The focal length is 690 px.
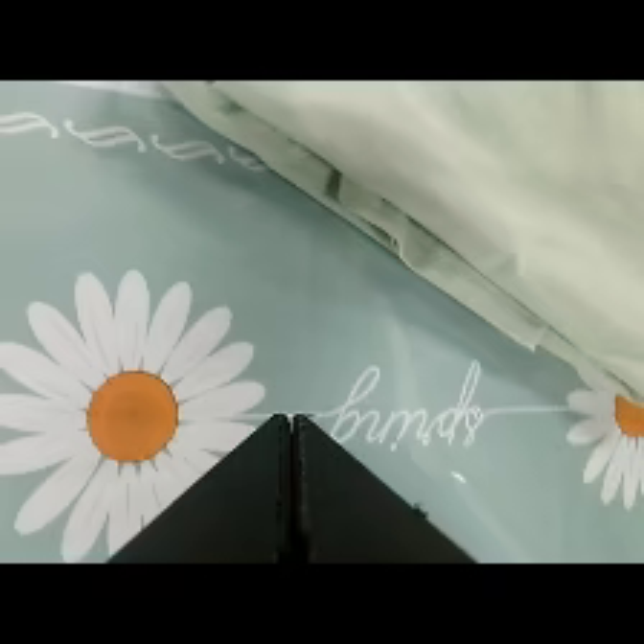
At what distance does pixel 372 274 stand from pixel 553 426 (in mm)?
148

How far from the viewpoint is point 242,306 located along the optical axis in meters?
0.30

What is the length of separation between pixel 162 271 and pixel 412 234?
0.13 meters

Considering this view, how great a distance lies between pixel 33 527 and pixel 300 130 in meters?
0.20

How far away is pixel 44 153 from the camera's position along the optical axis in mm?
266

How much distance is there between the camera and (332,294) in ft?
1.07

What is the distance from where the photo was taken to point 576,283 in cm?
38.9

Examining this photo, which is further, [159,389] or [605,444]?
[605,444]

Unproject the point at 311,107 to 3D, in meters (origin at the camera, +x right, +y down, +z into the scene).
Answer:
(0.005, -0.103, 0.314)

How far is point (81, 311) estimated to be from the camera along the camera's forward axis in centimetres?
27.4

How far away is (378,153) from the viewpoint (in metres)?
0.33

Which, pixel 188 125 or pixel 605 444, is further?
pixel 605 444

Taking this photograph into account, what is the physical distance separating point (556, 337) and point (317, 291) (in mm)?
154

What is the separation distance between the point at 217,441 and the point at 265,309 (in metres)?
0.06

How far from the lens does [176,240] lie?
291mm

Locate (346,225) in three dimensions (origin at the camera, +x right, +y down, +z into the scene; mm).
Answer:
(22, -51, 328)

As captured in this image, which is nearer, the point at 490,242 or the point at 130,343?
the point at 130,343

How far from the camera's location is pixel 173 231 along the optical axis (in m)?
0.29

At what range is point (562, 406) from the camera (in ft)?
1.29

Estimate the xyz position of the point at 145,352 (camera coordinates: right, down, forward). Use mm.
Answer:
(-64, 8, 285)
